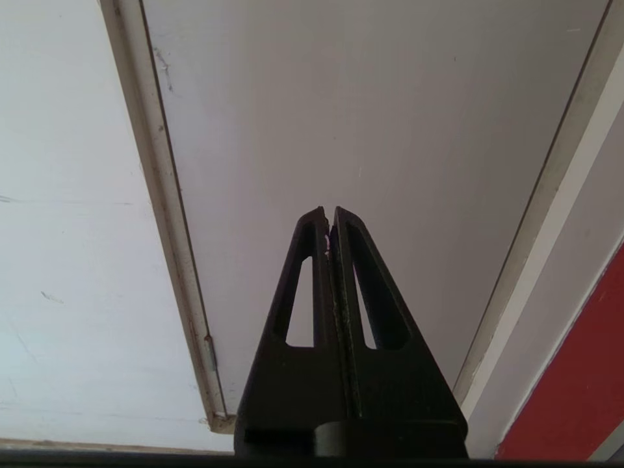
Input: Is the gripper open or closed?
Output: Closed, or very nearly so
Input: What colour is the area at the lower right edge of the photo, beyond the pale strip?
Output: It is red.
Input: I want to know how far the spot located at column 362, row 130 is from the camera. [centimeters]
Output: 55.4 centimeters
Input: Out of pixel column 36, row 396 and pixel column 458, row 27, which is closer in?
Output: Pixel column 458, row 27
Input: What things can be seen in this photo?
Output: A two-fingered gripper, pale flat panels with frame-like strips between them, and a patch of solid colour at the lower right.
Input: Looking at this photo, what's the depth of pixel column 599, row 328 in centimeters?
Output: 63.7 centimeters
